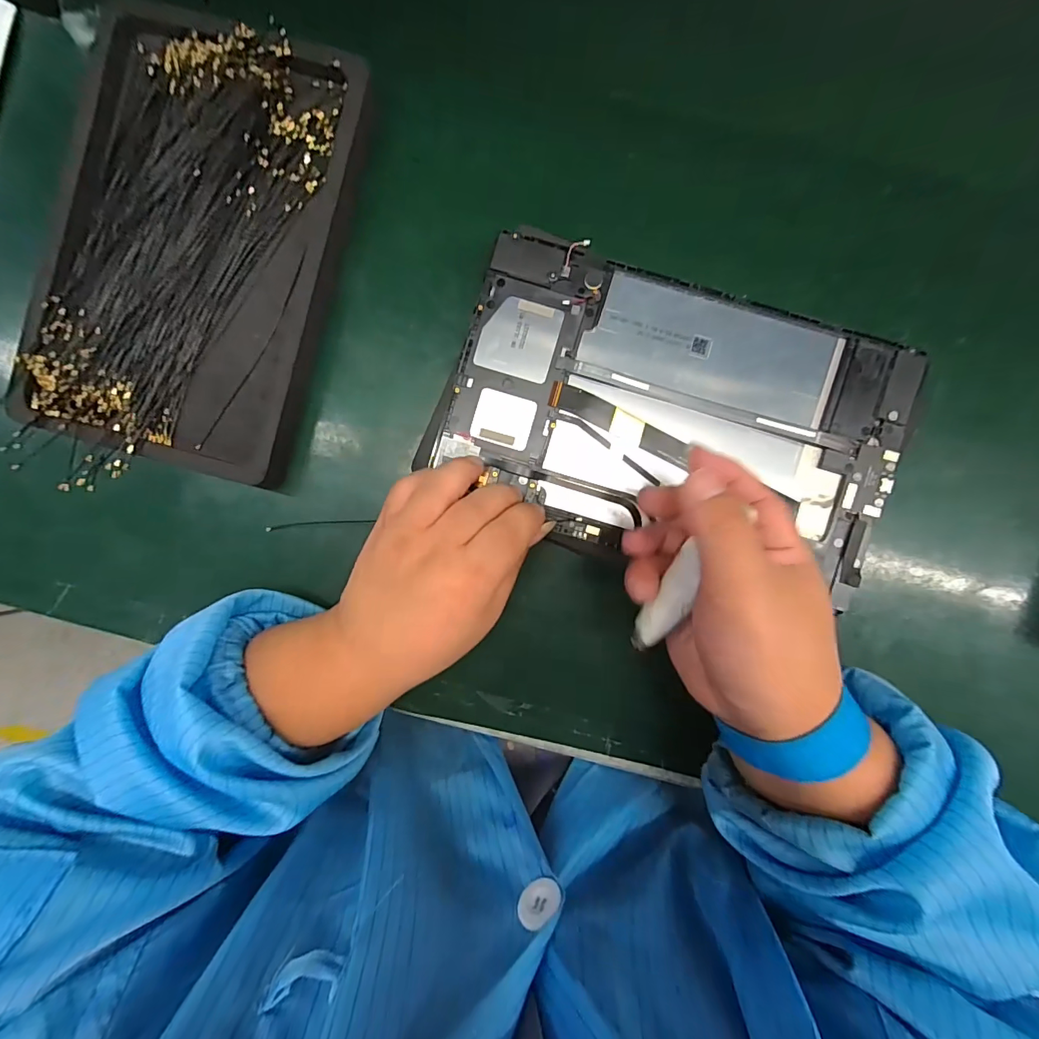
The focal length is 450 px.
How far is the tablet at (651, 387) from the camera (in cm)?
24.2
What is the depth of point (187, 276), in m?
0.243
